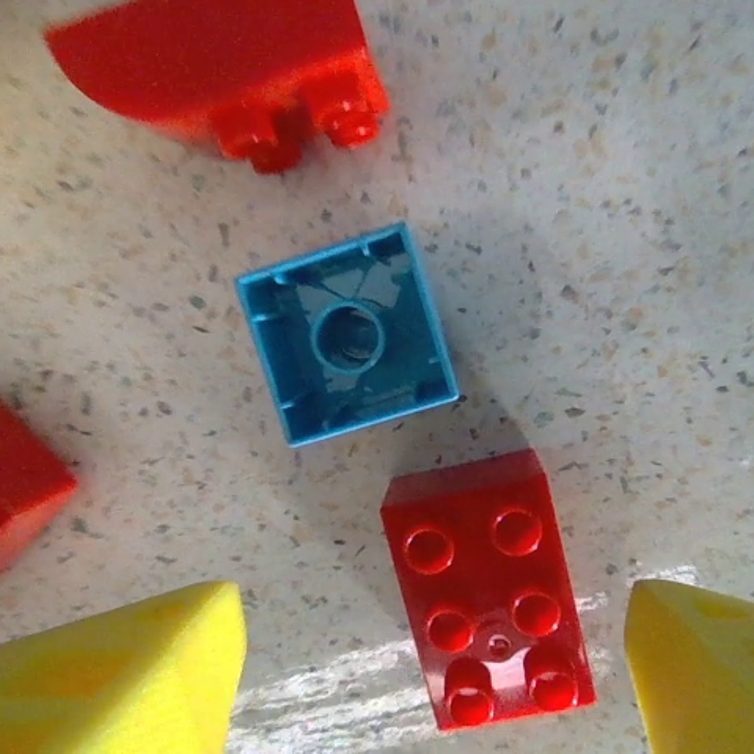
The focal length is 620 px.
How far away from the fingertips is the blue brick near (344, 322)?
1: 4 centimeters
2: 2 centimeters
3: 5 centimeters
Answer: 3
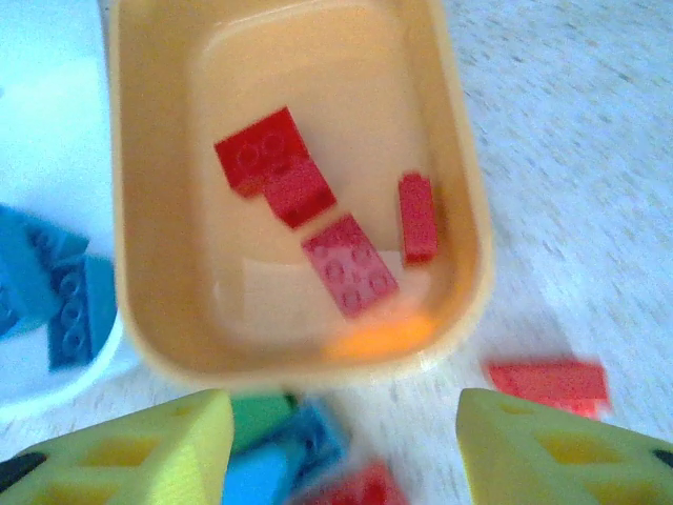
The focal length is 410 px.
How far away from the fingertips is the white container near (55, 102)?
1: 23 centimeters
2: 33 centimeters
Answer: 2
